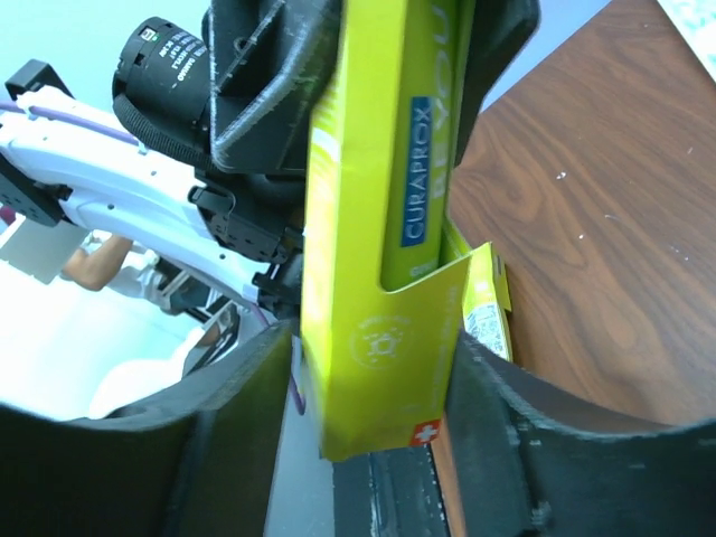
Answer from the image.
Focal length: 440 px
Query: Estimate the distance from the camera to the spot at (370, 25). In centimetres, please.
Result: Roughly 8.1 centimeters
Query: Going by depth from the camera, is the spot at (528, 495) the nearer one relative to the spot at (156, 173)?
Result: Yes
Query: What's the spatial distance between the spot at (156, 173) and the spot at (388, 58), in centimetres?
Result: Roughly 27.7 centimeters
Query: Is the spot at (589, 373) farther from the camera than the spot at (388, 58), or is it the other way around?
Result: The spot at (589, 373)
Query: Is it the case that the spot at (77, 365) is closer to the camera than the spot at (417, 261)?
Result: No
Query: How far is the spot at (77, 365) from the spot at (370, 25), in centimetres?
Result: Roughly 236.3 centimeters
